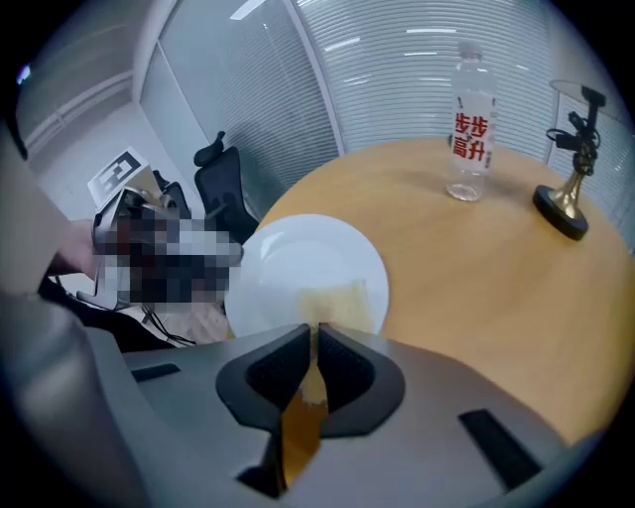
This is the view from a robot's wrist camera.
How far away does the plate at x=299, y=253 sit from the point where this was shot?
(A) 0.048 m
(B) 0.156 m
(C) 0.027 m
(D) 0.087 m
(B) 0.156 m

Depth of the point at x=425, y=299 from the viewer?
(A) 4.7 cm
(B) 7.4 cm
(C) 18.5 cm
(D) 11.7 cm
(D) 11.7 cm

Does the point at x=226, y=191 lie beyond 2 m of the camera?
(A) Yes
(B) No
(B) No

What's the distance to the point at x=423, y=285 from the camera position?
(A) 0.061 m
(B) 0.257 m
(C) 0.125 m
(C) 0.125 m

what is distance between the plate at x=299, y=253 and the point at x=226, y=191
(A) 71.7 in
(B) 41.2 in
(B) 41.2 in

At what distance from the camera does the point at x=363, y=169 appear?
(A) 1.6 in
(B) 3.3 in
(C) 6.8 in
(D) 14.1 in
(D) 14.1 in

